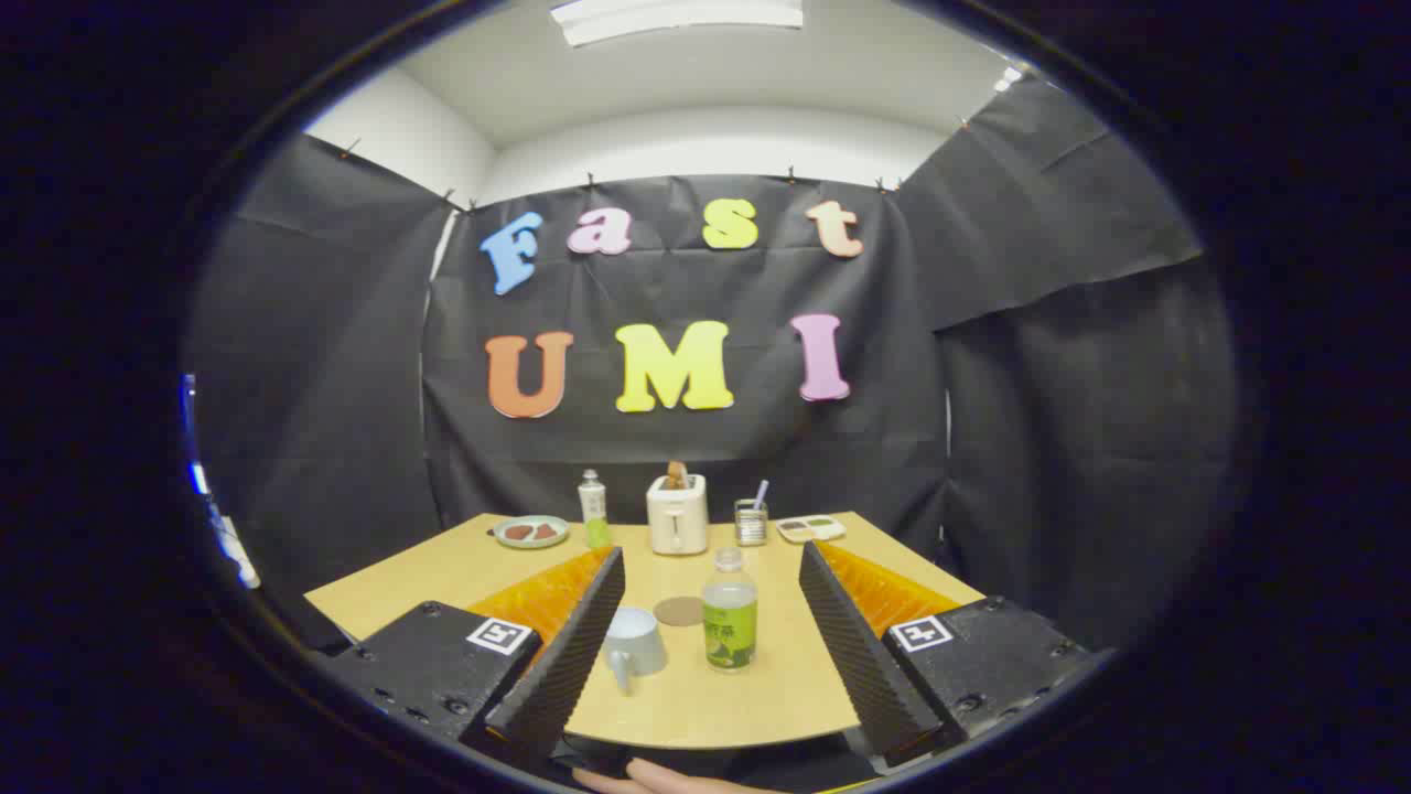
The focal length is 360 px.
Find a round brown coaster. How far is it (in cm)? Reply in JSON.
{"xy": [679, 611], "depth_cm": 42.9}
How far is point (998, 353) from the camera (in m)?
0.723
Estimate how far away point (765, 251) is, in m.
1.034
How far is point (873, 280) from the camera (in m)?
1.021
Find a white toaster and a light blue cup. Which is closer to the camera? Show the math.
White toaster: at (676, 514), depth ≈ 66.6 cm
Light blue cup: at (633, 644), depth ≈ 27.1 cm
Comparison: 27.1 < 66.6
Closer to the camera: light blue cup
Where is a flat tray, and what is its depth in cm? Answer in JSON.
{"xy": [810, 528], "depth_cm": 75.1}
